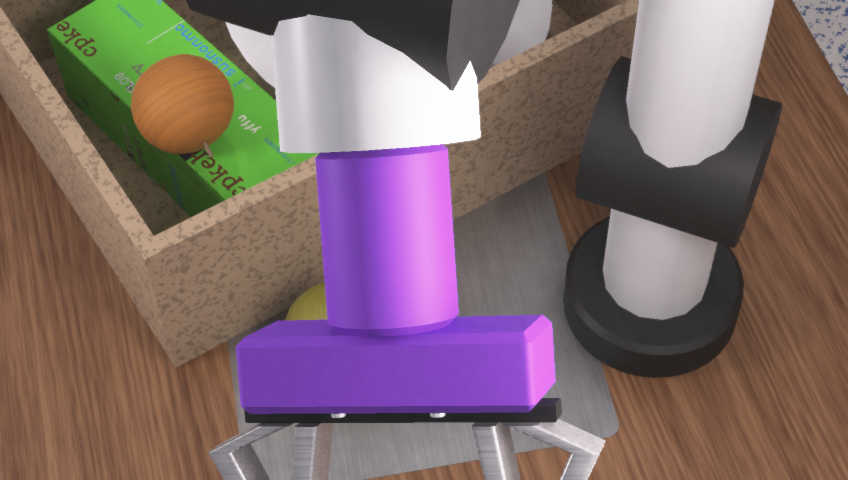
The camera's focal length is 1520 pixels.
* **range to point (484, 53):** 49.9 centimetres
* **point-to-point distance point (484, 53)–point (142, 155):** 57.8 centimetres
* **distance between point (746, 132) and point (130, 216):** 35.5 centimetres
